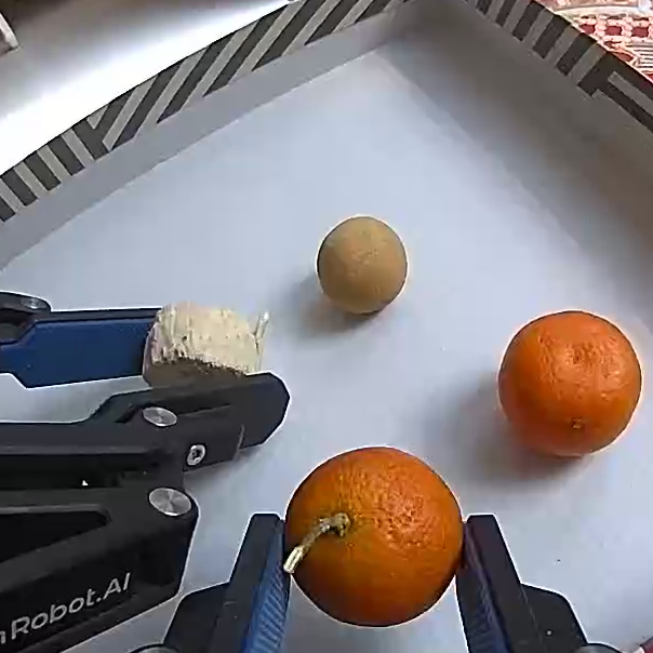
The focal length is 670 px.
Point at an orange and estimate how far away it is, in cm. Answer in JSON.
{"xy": [375, 524], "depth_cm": 10.7}
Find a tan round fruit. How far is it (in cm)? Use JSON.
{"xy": [363, 266], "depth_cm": 17.0}
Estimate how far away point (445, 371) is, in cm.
17.0
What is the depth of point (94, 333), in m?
0.159
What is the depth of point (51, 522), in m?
0.089
